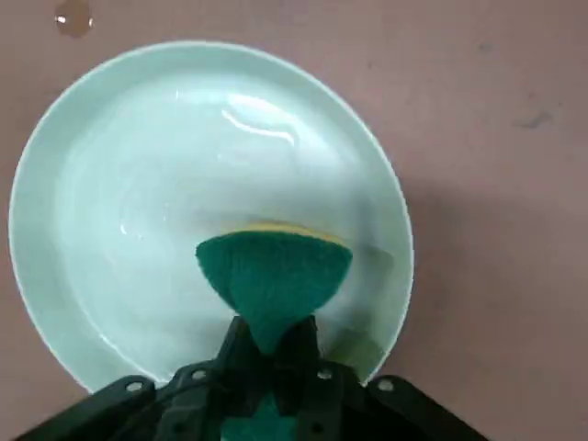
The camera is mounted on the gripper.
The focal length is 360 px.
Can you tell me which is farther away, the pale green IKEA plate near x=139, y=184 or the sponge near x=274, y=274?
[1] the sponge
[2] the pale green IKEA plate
2
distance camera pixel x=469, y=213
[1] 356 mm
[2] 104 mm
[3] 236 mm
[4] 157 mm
4
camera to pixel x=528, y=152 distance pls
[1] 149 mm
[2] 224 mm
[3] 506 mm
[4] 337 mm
1
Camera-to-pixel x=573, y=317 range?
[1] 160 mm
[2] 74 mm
1
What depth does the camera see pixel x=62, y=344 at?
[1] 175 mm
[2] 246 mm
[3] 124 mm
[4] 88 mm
1
